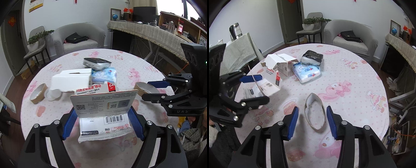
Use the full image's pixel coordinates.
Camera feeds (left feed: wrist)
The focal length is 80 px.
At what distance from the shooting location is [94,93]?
122mm

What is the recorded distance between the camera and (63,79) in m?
0.132

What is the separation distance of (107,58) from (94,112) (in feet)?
0.820

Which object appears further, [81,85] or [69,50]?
[69,50]

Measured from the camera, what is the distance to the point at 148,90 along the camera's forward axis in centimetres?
16.1

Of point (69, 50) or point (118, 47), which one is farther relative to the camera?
point (118, 47)

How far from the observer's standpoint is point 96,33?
0.938 meters

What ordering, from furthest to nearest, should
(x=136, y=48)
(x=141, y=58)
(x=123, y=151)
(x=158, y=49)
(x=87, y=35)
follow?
(x=136, y=48) > (x=87, y=35) > (x=158, y=49) > (x=141, y=58) > (x=123, y=151)

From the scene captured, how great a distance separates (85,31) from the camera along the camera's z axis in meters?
1.084

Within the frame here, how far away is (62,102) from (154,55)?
1288 mm

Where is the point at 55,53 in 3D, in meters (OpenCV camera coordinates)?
(-0.987, -0.657, 1.331)

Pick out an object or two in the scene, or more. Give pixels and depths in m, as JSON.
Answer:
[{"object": "torn memory-card package", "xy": [103, 103], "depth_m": 0.087}]

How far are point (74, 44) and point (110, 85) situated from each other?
3.504ft

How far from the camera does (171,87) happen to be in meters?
0.193

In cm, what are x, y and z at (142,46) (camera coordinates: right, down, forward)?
(74.8, -73.1, 122.9)

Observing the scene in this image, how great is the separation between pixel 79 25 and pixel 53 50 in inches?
27.85

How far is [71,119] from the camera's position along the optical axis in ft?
0.283

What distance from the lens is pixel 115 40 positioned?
1323 millimetres
